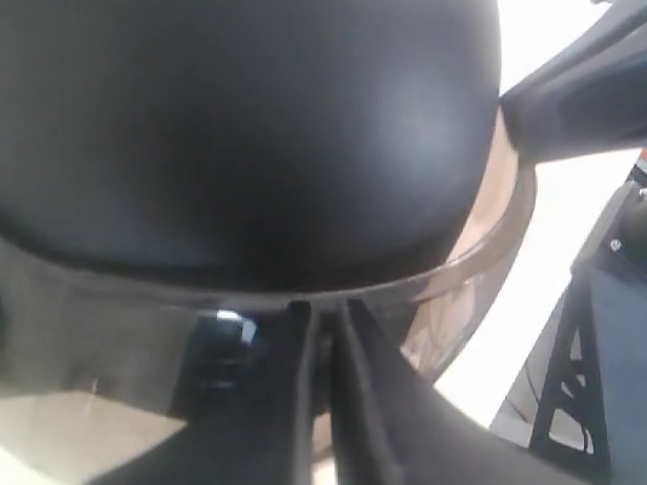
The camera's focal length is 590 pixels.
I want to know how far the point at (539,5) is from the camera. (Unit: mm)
Maybe 647 mm.
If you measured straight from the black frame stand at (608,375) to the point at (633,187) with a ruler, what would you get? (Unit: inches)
Roughly 7.4 in.
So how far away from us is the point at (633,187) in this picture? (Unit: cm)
Its depth is about 59.4 cm.
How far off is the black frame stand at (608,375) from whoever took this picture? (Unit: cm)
It's 55.5 cm away.
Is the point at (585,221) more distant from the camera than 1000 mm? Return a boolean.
false
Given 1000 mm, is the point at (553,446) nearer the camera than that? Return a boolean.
true
